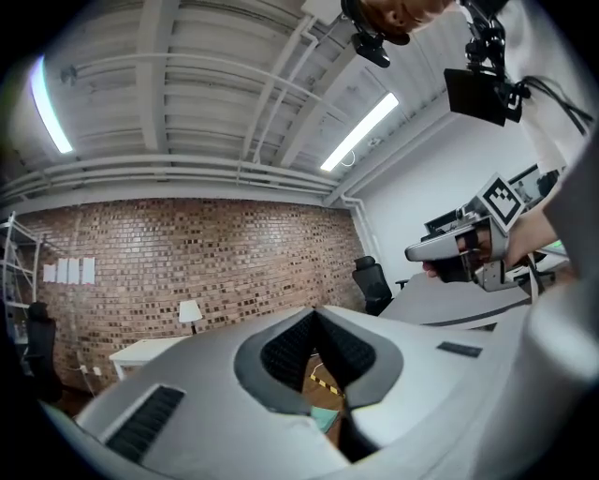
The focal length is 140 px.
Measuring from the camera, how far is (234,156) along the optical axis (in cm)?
169.5

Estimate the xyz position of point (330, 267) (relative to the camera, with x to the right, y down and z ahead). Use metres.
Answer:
(0.395, 0.520, 2.284)

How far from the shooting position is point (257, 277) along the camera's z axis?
161.4 centimetres

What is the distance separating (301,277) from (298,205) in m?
1.187

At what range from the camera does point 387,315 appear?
74.2 centimetres

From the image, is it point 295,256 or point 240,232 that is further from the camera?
point 295,256

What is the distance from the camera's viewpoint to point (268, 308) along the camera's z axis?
1538mm

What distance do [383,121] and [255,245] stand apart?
8.403 ft

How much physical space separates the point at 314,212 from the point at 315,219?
0.153 metres

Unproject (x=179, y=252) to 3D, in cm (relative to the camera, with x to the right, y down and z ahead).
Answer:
(-138.5, 17.8, 121.5)

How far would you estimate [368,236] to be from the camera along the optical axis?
2.620 metres

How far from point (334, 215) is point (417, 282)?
6.603ft

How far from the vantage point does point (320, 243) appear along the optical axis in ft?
7.731

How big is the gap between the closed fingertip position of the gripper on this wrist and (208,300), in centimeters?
165.1

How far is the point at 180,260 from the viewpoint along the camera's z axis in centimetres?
119.7

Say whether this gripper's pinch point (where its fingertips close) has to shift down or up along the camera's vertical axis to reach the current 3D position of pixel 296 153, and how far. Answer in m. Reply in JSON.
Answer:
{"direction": "up", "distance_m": 1.122}

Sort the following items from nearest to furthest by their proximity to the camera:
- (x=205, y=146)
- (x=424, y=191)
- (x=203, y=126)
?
(x=203, y=126) → (x=205, y=146) → (x=424, y=191)

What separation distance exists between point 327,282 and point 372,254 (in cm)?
111.3

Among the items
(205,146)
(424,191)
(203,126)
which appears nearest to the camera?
(203,126)

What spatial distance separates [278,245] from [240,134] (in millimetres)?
1529

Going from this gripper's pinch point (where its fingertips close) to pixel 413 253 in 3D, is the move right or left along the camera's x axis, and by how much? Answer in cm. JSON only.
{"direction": "right", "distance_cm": 16.0}

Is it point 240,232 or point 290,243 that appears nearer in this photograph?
point 240,232

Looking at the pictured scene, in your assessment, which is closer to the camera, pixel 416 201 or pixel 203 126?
pixel 203 126

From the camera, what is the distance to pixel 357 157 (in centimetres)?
230.9

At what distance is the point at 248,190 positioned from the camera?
1945 millimetres

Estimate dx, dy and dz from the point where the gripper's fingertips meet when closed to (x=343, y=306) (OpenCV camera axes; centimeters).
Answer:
(57.6, 108.3, 200.9)

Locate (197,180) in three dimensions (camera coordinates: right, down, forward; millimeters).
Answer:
(-1482, -752, 1544)
